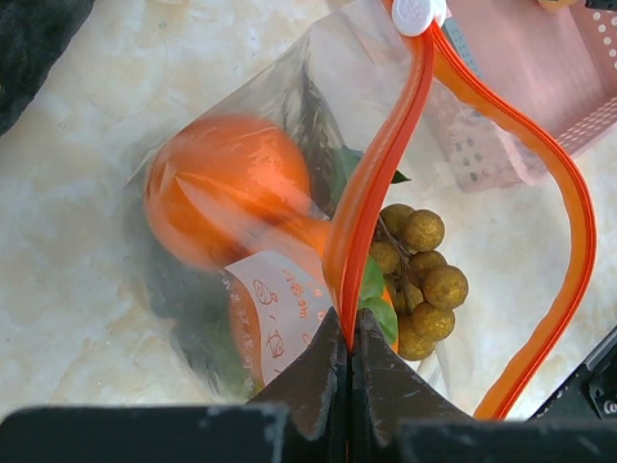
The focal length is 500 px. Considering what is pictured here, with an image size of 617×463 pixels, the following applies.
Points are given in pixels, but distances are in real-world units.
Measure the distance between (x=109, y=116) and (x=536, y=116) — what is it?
40.5 cm

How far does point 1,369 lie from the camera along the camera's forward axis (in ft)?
0.994

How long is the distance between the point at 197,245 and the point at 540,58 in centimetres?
46.9

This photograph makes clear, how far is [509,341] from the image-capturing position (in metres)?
0.457

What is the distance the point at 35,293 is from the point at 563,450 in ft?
1.112

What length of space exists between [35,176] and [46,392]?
132 mm

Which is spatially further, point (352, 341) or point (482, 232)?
point (482, 232)

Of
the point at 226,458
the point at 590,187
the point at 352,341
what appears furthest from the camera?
the point at 590,187

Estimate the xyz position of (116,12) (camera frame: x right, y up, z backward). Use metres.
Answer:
(-0.130, 0.149, -0.360)

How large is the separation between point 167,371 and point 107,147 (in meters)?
0.153

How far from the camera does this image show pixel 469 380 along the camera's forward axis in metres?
0.433

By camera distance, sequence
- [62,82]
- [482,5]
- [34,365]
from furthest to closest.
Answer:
[482,5]
[62,82]
[34,365]

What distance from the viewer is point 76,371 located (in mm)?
317

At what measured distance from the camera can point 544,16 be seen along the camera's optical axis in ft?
1.759

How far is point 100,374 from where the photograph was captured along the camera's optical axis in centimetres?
32.2

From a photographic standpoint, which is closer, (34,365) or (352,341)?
(352,341)

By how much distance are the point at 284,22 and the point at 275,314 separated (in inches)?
11.60

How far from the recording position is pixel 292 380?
92 mm

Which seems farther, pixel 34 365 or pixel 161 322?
pixel 161 322

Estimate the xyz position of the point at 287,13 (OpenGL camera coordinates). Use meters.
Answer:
(-0.016, 0.174, -0.413)

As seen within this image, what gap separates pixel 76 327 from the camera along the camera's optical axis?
32.1 cm

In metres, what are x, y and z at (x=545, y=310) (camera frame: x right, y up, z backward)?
(0.238, -0.079, -0.482)

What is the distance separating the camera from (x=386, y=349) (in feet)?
0.355
